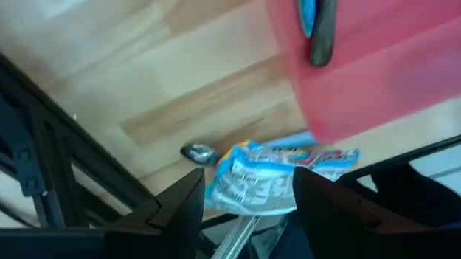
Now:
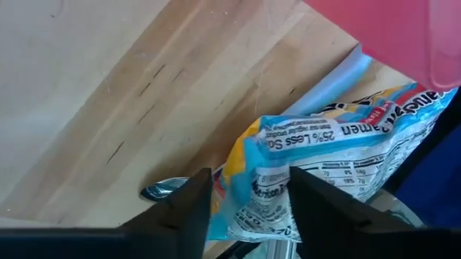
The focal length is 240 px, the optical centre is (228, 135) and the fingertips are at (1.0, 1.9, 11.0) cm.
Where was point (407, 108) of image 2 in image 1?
[325, 157]
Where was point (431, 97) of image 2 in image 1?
[337, 157]
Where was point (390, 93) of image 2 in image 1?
[323, 151]
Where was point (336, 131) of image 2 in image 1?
[284, 160]
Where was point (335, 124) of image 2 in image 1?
[286, 157]
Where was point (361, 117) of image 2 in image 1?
[301, 158]
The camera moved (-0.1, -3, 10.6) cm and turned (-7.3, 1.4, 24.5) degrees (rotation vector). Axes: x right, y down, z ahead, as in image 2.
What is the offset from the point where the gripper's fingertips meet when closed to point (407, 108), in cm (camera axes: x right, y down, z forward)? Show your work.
In image 1: (325, 157)
Lens distortion: small
Corrected for the turn = (325, 157) rotated by (7.3, -1.4, -24.5) degrees = (313, 86)
Shift in x = 313 - 407 = -94 px
Pixels from centre = 313 - 228 = 85 px
Depth = (focal length * move right - pixels from centre * move ahead) / shift = (240 * (-0.1) - 85 * 10.6) / (-94) = (-24 - 901) / (-94) = -925 / (-94) = 9.8 cm
Right of the camera = (x - centre x) * depth / focal length = (407 - 228) * 9.8 / 240 = 7.3 cm
Down from the camera = (y - centre y) * depth / focal length = (108 - 135) * 9.8 / 240 = -1.1 cm
From the fingertips = (right, down, depth) - fingertips = (7.3, -1.1, 9.8) - (1.0, 1.9, 11.0) = (6.3, -3.0, -1.2) cm
Between the fingers? no
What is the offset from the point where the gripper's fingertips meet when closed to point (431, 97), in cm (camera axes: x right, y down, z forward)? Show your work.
In image 1: (337, 157)
Lens distortion: small
Corrected for the turn = (337, 157) rotated by (7.3, -1.4, -24.5) degrees = (324, 81)
Shift in x = 324 - 431 = -107 px
Pixels from centre = 324 - 228 = 96 px
Depth = (focal length * move right - pixels from centre * move ahead) / shift = (240 * (-0.1) - 96 * 10.6) / (-107) = (-24 - 1017.6) / (-107) = -1041.6 / (-107) = 9.7 cm
Right of the camera = (x - centre x) * depth / focal length = (431 - 228) * 9.7 / 240 = 8.2 cm
Down from the camera = (y - centre y) * depth / focal length = (97 - 135) * 9.7 / 240 = -1.5 cm
From the fingertips = (right, down, depth) - fingertips = (8.2, -1.5, 9.7) - (1.0, 1.9, 11.0) = (7.2, -3.4, -1.3) cm
Between the fingers? no
